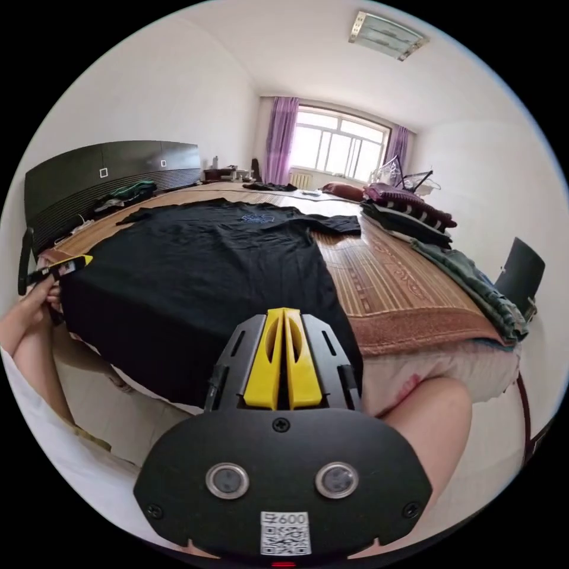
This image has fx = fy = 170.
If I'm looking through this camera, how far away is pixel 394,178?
about 309 cm
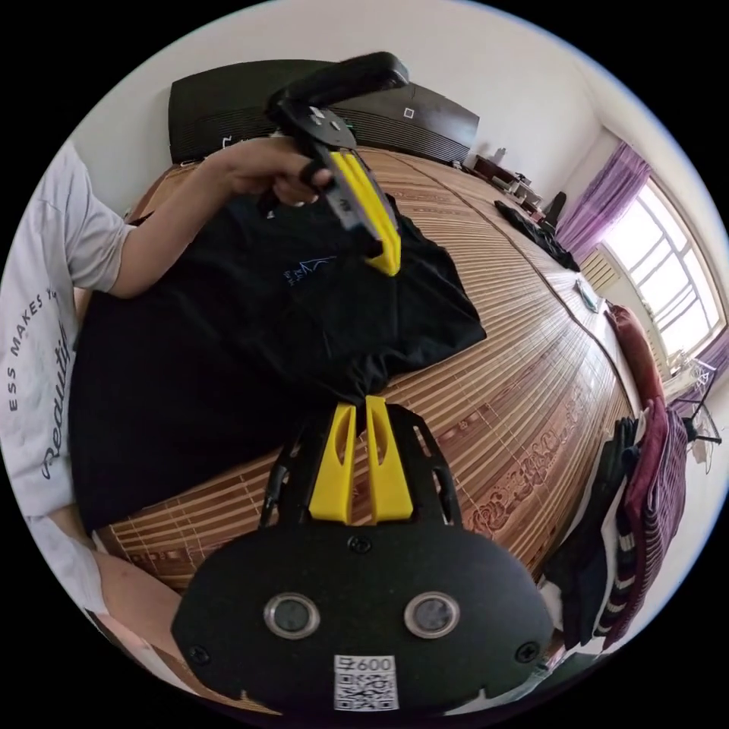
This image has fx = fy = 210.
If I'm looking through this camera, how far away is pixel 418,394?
about 28 cm
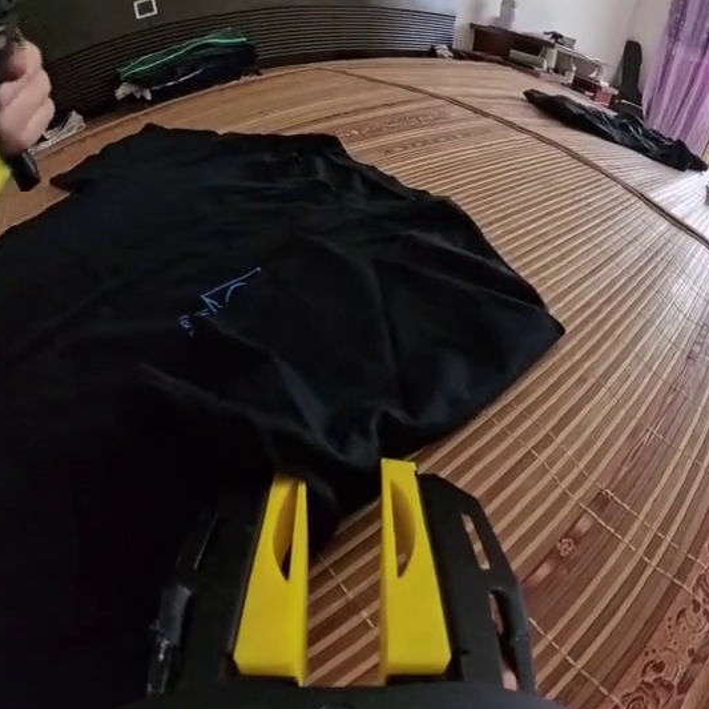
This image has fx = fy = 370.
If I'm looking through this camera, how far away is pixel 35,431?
about 28 cm
